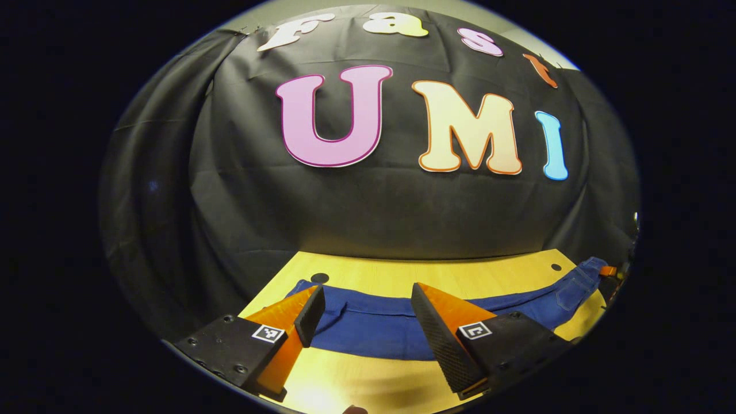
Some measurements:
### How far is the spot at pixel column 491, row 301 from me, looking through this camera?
Its depth is about 12.6 in.

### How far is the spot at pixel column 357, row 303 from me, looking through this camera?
Its depth is about 14.6 in.

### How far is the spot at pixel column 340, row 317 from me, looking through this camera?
Its depth is about 12.8 in.

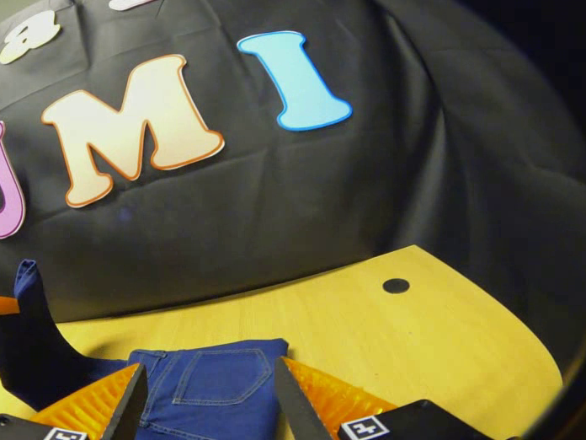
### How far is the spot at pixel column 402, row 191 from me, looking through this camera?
Its depth is about 24.5 in.

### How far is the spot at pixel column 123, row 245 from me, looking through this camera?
Its depth is about 19.2 in.

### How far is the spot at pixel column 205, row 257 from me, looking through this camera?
Its depth is about 21.3 in.

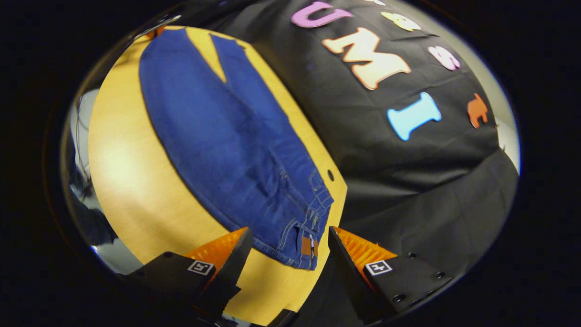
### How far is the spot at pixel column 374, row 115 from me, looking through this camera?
Its depth is about 20.9 in.

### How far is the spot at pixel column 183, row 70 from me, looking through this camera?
Its depth is about 8.1 in.

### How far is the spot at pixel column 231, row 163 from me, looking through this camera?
Its depth is about 9.7 in.

